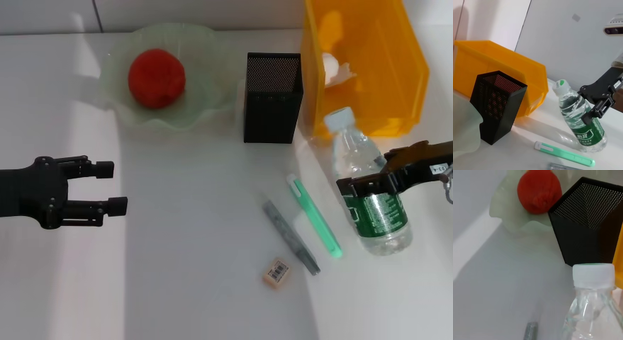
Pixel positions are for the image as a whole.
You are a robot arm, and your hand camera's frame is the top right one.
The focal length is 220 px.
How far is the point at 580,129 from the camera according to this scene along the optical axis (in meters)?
0.427

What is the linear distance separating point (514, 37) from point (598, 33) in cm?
33.0

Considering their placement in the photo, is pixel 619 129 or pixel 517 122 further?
pixel 619 129

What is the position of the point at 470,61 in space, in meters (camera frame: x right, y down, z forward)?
(-0.150, -0.052, 0.475)

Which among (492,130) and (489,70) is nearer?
(492,130)

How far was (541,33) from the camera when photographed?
90.5 centimetres

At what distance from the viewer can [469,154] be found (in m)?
0.344

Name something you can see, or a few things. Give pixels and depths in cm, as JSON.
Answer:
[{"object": "pen holder", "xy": [497, 103], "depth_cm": 36.1}, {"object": "bottle", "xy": [578, 118], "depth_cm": 41.9}, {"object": "art knife", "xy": [564, 154], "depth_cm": 42.7}]

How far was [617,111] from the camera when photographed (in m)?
0.821

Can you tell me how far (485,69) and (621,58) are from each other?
0.290m

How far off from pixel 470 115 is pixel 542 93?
0.760 feet

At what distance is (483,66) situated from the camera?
1.529 feet

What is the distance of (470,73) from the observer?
0.484 meters

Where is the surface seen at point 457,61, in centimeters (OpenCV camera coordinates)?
(-18.5, -5.4, 49.0)

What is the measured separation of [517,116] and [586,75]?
0.500 meters

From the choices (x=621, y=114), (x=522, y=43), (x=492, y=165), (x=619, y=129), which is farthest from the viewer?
(x=522, y=43)

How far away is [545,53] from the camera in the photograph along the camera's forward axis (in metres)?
0.919

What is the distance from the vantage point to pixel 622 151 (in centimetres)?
55.1
